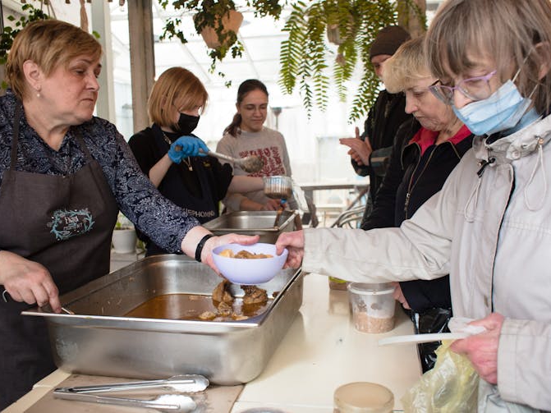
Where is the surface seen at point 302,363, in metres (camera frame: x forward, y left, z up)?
(1.34, -0.07, -0.42)

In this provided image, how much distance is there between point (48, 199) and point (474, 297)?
1.27 m

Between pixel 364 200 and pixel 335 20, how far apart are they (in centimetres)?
460

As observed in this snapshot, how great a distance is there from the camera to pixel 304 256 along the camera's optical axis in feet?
4.56

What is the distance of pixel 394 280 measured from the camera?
1409 mm

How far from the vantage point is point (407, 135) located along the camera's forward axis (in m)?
1.98

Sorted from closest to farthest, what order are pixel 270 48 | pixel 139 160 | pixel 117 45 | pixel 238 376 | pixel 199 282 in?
pixel 238 376 < pixel 199 282 < pixel 139 160 < pixel 117 45 < pixel 270 48

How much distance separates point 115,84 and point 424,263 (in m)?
3.38

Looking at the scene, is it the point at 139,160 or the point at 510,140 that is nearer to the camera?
the point at 510,140

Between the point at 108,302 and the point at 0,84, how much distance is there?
188 centimetres

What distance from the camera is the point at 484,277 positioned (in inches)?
41.0

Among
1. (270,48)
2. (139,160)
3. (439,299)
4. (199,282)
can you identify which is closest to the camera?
(439,299)

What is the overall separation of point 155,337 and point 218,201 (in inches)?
76.9

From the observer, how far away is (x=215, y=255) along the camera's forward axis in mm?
1365

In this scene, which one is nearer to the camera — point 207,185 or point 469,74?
point 469,74

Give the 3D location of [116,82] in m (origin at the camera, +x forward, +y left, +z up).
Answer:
(4.07, 1.28, 1.00)

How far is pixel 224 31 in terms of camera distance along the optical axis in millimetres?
2870

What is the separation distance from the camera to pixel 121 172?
71.6 inches

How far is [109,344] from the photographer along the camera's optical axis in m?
1.20

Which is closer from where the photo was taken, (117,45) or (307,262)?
(307,262)

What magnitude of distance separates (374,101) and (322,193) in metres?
5.18

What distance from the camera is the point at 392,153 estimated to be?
2165 mm

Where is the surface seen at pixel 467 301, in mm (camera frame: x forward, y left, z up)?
(1115, -427, -212)
